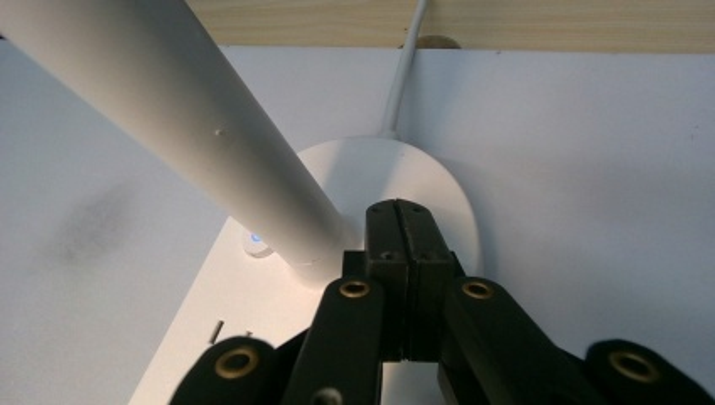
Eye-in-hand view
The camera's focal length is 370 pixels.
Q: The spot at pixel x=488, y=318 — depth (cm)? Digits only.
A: 6.1
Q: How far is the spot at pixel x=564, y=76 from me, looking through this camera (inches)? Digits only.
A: 6.6
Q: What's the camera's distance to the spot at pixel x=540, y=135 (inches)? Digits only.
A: 6.1
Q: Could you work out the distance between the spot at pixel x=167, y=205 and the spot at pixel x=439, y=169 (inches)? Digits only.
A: 6.3
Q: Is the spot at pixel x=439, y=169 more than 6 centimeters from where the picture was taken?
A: yes
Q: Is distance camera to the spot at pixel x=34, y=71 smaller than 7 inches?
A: no
